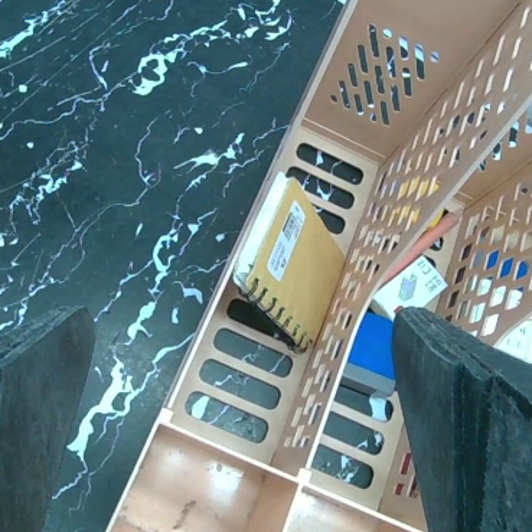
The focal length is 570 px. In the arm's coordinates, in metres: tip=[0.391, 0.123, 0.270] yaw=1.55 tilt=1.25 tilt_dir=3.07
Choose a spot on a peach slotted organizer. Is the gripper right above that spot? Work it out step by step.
Peach slotted organizer: pixel (521, 74)
Spot straight below the gripper: (179, 411)
Gap right in the image ≈ 0.128 m
Gap up in the image ≈ 0.123 m
Image right, in the arm's axes = (cos(yaw), sin(yaw)) = (cos(1.55), sin(1.55)) = (0.021, 1.000)
Image up, in the arm's axes = (-sin(yaw), cos(yaw)) = (-1.000, 0.021)
Move = gap right × image right + gap up × image up = 0.128 × (0.021, 1.000) + 0.123 × (-1.000, 0.021) = (-0.120, 0.131) m
New position = tip + move = (0.391, 0.123) + (-0.120, 0.131) = (0.271, 0.254) m
Length of the move = √((-0.120)² + 0.131²) = 0.178 m
Lined up (within 0.02 m)? 0.178 ≥ 0.02, so no
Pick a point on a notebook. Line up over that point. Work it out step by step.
Notebook: pixel (290, 261)
Spot straight below the gripper: (179, 411)
Gap right in the image ≈ 0.061 m
Gap up in the image ≈ 0.086 m
Image right, in the arm's axes = (cos(yaw), sin(yaw)) = (cos(1.55), sin(1.55)) = (0.021, 1.000)
Image up, in the arm's axes = (-sin(yaw), cos(yaw)) = (-1.000, 0.021)
Move = gap right × image right + gap up × image up = 0.061 × (0.021, 1.000) + 0.086 × (-1.000, 0.021) = (-0.085, 0.063) m
New position = tip + move = (0.391, 0.123) + (-0.085, 0.063) = (0.306, 0.186) m
Length of the move = √((-0.085)² + 0.063²) = 0.106 m
Lined up to begin with (within 0.02 m)? 0.106 ≥ 0.02, so no
